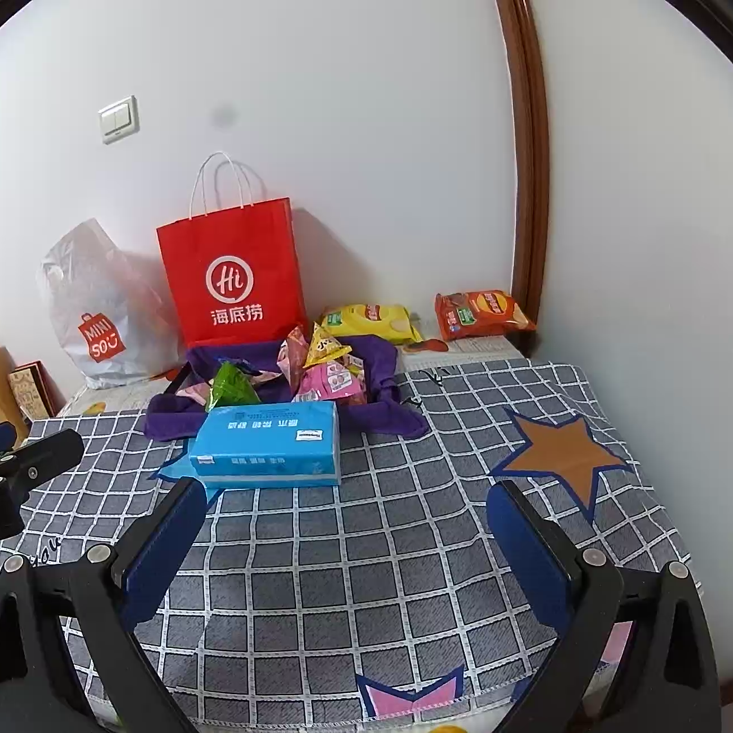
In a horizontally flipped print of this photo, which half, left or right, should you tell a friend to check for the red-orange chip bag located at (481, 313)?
left
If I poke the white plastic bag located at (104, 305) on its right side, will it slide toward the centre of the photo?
no
